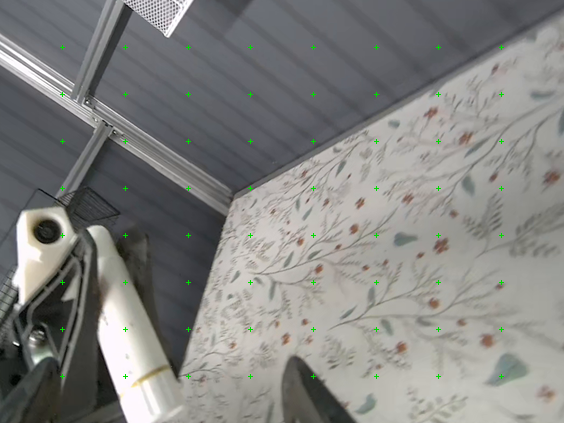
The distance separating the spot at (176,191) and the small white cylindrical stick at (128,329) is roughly 796mm.
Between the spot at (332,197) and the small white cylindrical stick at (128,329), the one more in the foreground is the small white cylindrical stick at (128,329).
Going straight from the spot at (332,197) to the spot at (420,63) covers 224mm.
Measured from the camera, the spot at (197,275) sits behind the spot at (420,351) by 465mm.
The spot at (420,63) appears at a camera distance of 603mm.
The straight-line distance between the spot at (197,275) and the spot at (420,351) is 573mm.
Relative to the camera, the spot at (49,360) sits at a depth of 81mm.
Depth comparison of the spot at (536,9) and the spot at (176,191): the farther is the spot at (176,191).
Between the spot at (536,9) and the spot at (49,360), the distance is 626mm.
